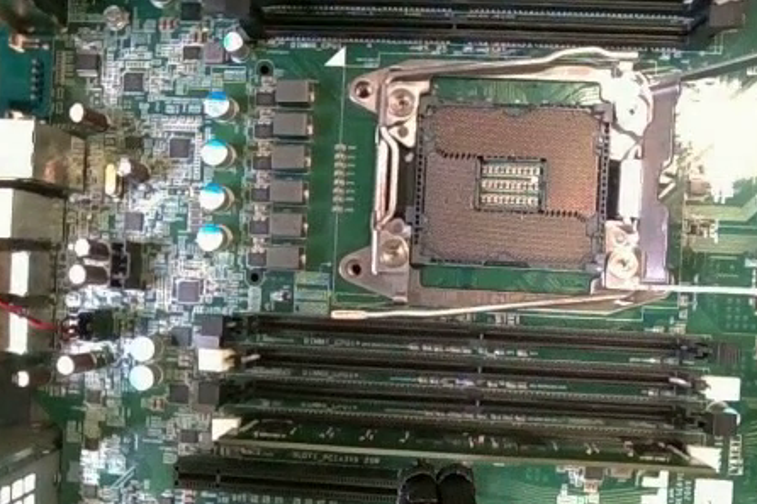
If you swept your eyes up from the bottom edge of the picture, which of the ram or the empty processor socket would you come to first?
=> the ram
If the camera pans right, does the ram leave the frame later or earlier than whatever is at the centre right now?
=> later
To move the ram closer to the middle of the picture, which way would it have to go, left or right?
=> left
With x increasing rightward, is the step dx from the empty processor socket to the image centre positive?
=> no
